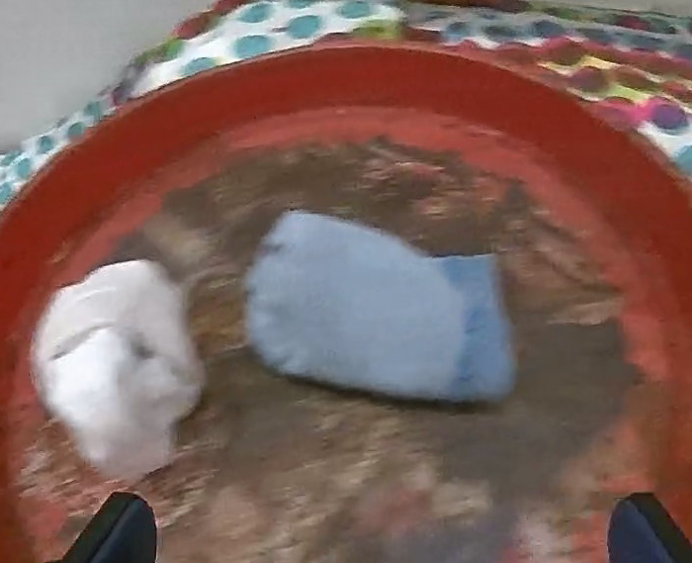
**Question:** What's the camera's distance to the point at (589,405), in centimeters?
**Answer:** 20.4 centimeters or so.

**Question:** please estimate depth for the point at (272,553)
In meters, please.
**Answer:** About 0.184 meters from the camera.

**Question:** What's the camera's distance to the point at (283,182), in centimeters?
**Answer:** 29.7 centimeters from the camera.

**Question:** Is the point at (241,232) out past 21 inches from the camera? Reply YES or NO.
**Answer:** NO

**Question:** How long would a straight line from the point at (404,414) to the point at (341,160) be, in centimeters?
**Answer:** That's roughly 14.3 centimeters.

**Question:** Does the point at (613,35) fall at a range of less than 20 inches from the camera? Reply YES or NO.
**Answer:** YES

